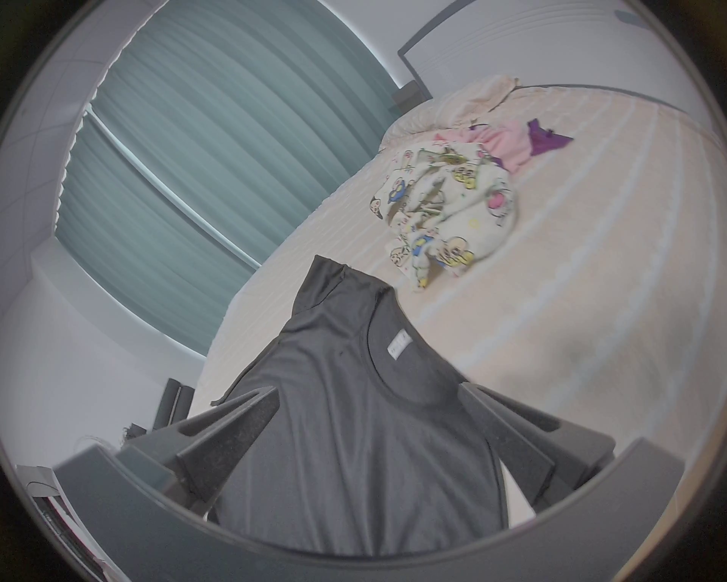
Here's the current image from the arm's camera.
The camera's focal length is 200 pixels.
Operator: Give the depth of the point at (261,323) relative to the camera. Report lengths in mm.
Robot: 587 mm, roughly.
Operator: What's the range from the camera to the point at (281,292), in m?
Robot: Approximately 0.623 m.
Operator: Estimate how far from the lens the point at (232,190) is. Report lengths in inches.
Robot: It's 47.0 in away.
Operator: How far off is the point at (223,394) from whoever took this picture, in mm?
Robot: Depth: 491 mm.
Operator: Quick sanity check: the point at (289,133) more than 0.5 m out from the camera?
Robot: yes
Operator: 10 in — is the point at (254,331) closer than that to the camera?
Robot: no
